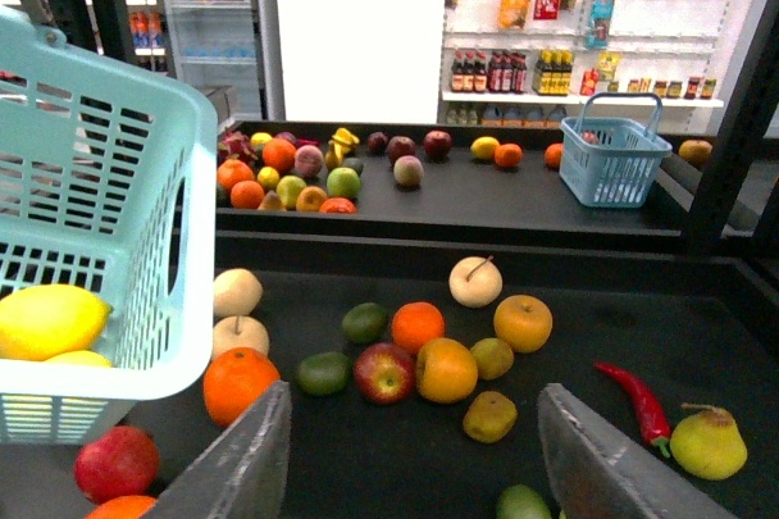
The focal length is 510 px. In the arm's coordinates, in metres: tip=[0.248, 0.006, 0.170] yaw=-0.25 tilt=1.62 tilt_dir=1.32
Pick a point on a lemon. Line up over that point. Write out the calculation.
Lemon: pixel (41, 322)
Going straight down, the gripper lands: below the image
Gap right in the image ~ -0.285 m
Gap up in the image ~ 0.280 m
Image right, in the arm's axes = (cos(yaw), sin(yaw)) = (cos(-0.25), sin(-0.25)) = (0.969, -0.247)
Image up, in the arm's axes = (-sin(yaw), cos(yaw)) = (0.247, 0.969)
Move = gap right * image right + gap up * image up = -0.285 * (0.969, -0.247) + 0.280 * (0.247, 0.969) = (-0.207, 0.342) m
Goal = tip + move = (0.248, 0.006) + (-0.207, 0.342) = (0.041, 0.348) m
Distance to move = sqrt((-0.207)**2 + 0.342**2) = 0.400 m
Lined up already (within 0.02 m)? 0.400 >= 0.02, so no
